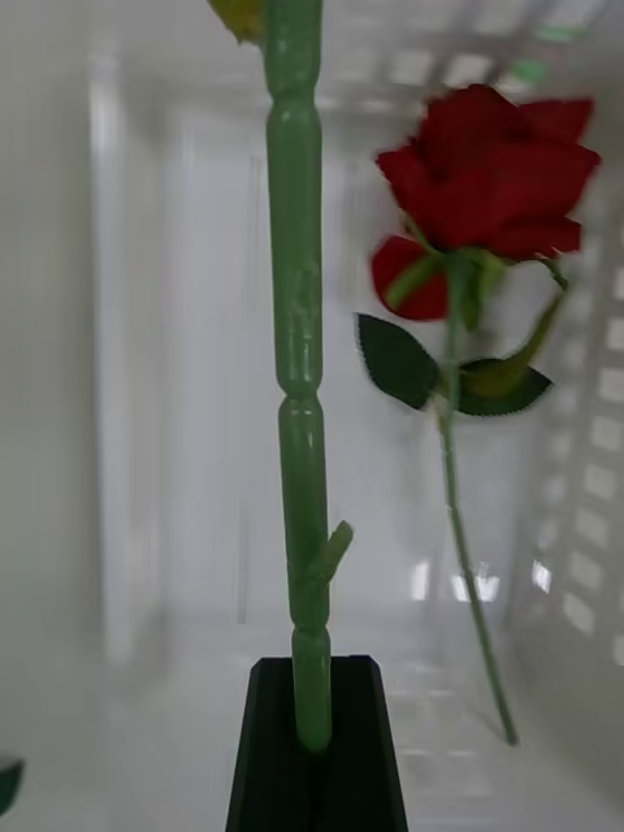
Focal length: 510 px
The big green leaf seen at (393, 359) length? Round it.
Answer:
2 in
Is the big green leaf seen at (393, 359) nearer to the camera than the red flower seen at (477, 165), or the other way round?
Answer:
the red flower
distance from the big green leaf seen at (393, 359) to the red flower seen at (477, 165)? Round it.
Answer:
4 in
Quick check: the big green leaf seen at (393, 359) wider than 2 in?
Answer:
no
